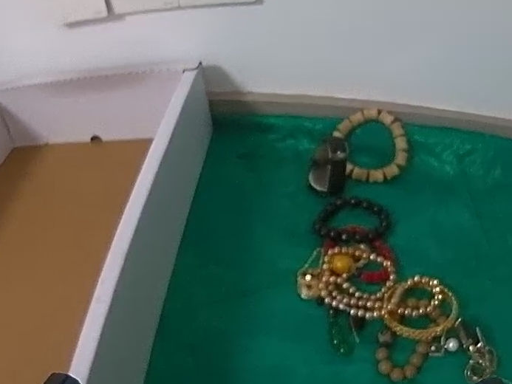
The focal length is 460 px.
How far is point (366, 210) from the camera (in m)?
0.470
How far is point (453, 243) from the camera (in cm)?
43.9
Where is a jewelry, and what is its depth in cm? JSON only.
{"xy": [353, 232], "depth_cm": 44.7}
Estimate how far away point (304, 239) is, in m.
0.452
